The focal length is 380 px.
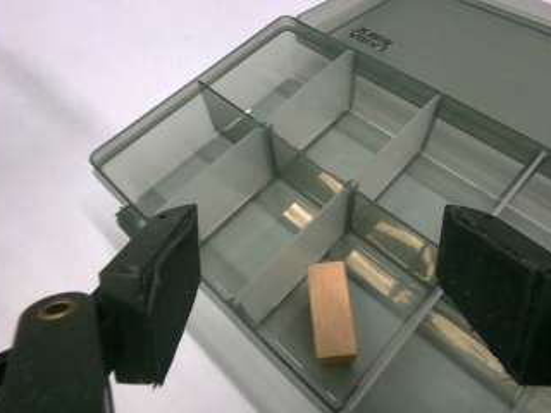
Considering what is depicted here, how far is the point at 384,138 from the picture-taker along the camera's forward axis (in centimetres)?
20.4

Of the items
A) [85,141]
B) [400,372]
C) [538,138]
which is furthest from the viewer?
[85,141]

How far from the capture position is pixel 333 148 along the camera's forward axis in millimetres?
205

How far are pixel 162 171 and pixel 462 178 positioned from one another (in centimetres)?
15.7

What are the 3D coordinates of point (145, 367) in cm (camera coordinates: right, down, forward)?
(-2.4, 2.9, 6.9)

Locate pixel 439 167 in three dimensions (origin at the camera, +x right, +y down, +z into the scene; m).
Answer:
(0.085, -0.020, 0.191)

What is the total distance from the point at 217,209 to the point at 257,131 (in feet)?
0.136

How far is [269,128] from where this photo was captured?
0.164 m

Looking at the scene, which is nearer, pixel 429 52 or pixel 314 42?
pixel 314 42

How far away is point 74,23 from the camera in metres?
0.294

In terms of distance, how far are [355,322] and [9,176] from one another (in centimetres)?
21.1

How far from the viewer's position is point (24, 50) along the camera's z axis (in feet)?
0.928

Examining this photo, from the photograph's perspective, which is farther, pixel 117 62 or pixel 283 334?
pixel 117 62

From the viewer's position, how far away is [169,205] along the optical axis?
0.148m

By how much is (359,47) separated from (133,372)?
0.744 ft

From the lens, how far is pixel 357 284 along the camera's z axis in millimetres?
166

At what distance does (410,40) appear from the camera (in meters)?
0.238
